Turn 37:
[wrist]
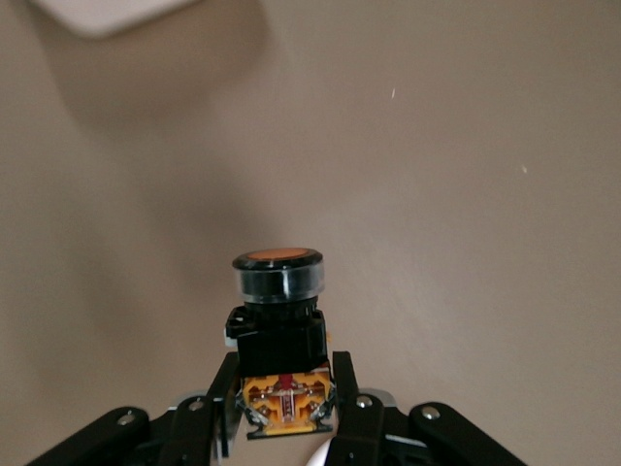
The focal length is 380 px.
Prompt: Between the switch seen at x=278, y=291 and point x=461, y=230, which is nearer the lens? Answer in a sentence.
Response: In the depth comparison of point x=461, y=230 and the switch seen at x=278, y=291, the closer one is the switch seen at x=278, y=291.

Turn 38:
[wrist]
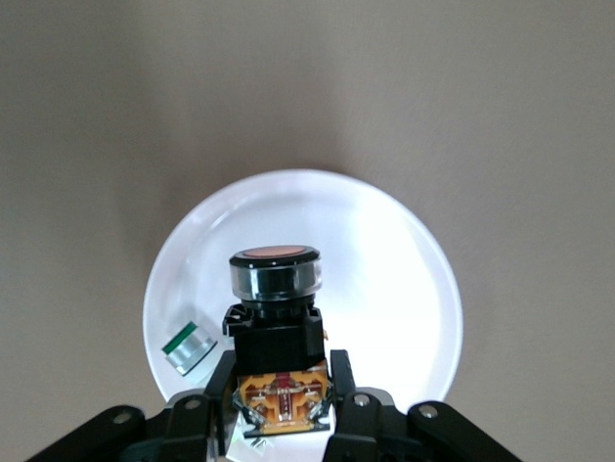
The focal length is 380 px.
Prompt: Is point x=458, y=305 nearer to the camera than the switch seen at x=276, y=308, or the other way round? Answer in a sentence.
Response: Between the switch seen at x=276, y=308 and point x=458, y=305, the one that comes first in depth is the switch seen at x=276, y=308.

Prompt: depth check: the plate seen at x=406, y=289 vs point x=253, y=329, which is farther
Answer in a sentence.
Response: From the camera's viewpoint, the farther of the plate seen at x=406, y=289 and point x=253, y=329 is the plate seen at x=406, y=289.

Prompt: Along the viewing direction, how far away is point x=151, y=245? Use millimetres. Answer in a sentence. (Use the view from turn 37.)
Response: From where the picture was taken, point x=151, y=245 is about 416mm away.

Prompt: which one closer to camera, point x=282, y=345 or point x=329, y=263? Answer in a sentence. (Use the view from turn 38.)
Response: The nearer to the camera, of point x=282, y=345 and point x=329, y=263, is point x=282, y=345.

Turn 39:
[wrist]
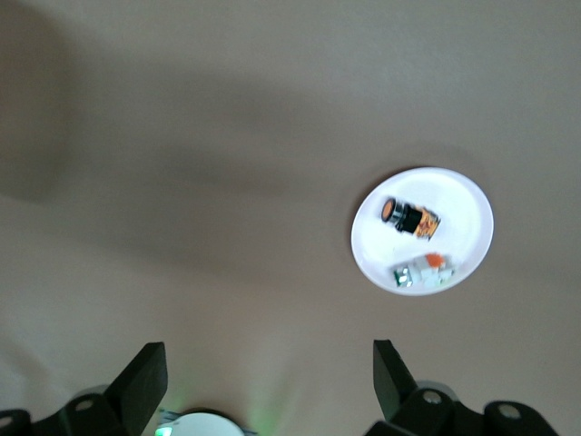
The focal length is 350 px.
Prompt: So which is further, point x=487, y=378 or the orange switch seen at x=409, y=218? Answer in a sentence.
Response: Of point x=487, y=378 and the orange switch seen at x=409, y=218, the one with the larger depth is point x=487, y=378.

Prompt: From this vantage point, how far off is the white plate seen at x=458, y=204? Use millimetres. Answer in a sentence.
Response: The distance between the camera and the white plate seen at x=458, y=204 comes out to 459mm.

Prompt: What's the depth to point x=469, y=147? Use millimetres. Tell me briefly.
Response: The photo places point x=469, y=147 at a depth of 437mm.

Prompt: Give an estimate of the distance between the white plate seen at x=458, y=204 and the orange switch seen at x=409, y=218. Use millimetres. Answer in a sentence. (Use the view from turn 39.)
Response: The distance separating the white plate seen at x=458, y=204 and the orange switch seen at x=409, y=218 is roughly 70mm.

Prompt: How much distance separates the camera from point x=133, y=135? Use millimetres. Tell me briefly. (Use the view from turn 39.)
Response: Point x=133, y=135 is at a depth of 461mm.

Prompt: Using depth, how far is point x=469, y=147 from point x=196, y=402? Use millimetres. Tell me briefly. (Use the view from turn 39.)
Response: The Euclidean distance from point x=469, y=147 to point x=196, y=402 measures 617mm.

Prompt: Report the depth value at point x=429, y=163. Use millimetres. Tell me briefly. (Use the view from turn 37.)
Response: The camera sees point x=429, y=163 at a depth of 414mm.

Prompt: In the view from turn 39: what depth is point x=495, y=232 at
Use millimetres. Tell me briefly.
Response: From the lens, point x=495, y=232 is about 476mm away.

